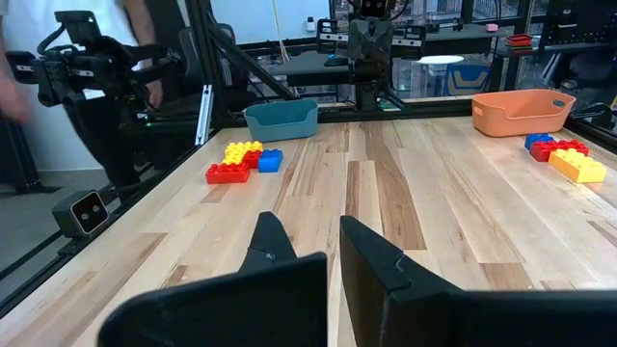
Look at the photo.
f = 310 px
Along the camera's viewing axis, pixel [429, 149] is 55 centimetres out.
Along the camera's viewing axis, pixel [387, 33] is 51 centimetres out.
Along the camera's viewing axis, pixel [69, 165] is 295 centimetres out.
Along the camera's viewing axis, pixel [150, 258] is 35 centimetres out.
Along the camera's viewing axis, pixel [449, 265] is 30 centimetres out.
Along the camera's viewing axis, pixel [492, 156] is 51 centimetres out.
